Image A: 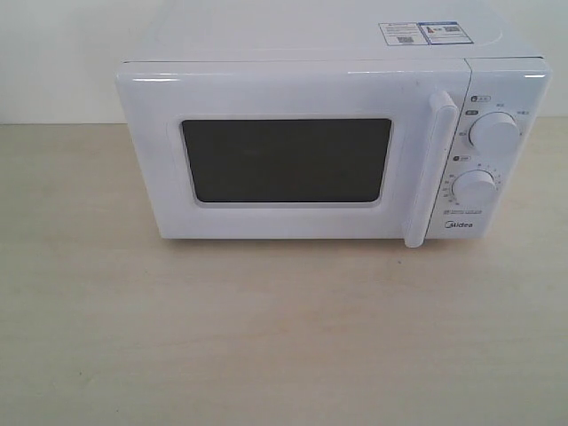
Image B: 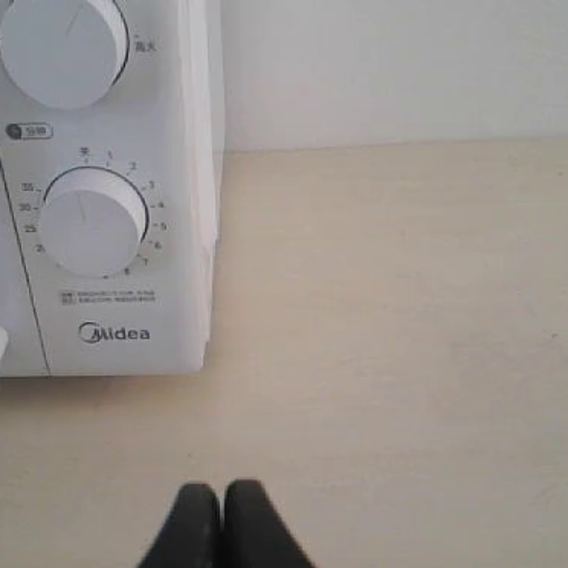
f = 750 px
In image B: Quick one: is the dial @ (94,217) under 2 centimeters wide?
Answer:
No
